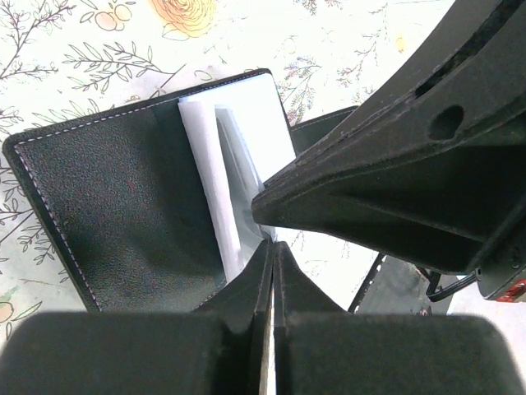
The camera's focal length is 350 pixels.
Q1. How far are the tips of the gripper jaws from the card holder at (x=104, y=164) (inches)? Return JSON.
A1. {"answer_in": 3.5}

